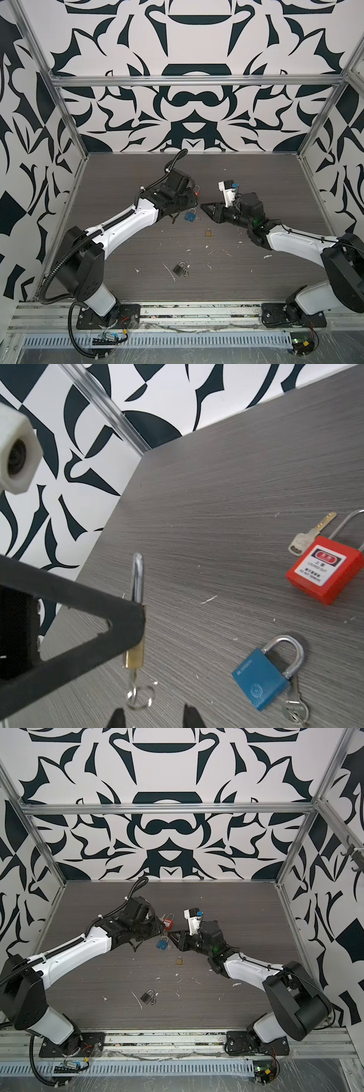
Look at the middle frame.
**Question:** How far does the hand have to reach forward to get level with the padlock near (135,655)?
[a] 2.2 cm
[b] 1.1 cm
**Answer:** [a]

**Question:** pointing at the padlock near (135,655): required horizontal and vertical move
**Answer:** left: 0.7 cm, up: 1.0 cm

